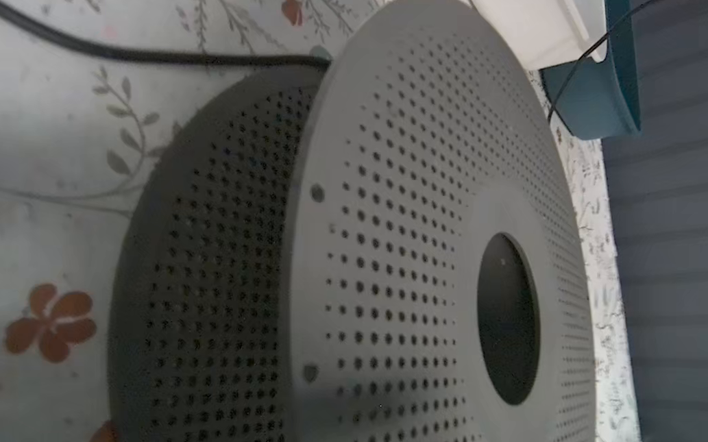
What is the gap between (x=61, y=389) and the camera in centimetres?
11.3

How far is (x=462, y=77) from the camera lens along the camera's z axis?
0.467ft

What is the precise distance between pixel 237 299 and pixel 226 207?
0.088ft

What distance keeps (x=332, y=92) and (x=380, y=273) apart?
36 mm

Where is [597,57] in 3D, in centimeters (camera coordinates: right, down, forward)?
(18.9, -11.7, 33.8)

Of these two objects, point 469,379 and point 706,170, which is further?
point 706,170

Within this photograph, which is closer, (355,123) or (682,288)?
(355,123)

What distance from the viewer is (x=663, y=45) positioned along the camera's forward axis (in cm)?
61.9

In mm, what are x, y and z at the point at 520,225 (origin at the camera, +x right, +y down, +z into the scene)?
(62, 2, 164)

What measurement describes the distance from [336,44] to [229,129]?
73mm

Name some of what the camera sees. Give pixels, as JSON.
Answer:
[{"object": "black cable", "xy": [196, 59]}]

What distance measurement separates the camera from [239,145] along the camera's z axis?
15.9 cm

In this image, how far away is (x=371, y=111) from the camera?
104 mm

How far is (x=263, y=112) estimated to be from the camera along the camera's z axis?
16.6 cm

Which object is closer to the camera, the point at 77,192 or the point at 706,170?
the point at 77,192

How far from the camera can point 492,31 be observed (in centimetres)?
16.8

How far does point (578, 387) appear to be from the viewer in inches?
7.46

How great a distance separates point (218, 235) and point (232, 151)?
0.086 feet
